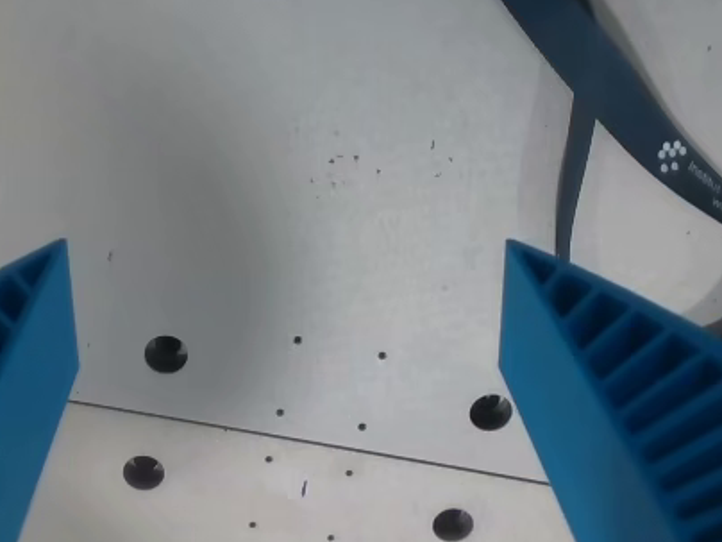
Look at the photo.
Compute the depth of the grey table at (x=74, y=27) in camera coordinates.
About 0.383m
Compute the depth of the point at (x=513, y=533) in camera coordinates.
About 0.498m
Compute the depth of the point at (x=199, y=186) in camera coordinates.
About 0.414m
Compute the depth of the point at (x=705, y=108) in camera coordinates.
About 0.415m
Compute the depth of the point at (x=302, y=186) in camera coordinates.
About 0.417m
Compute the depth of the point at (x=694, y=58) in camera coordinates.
About 0.407m
